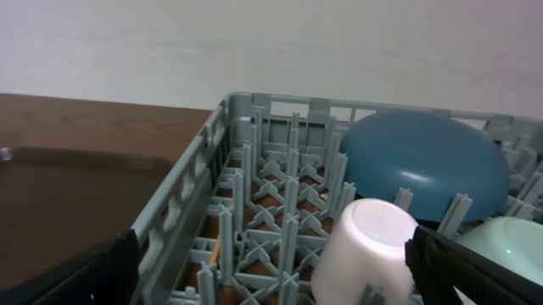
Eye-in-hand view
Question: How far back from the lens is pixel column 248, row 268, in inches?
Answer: 10.6 in

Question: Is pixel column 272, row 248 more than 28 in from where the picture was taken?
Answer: Nope

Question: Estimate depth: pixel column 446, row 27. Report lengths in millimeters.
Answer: 511 mm

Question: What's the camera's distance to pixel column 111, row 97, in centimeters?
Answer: 63.4 cm

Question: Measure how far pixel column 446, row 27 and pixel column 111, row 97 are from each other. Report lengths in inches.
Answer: 28.2 in

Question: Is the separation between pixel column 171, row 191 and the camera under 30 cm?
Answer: Yep

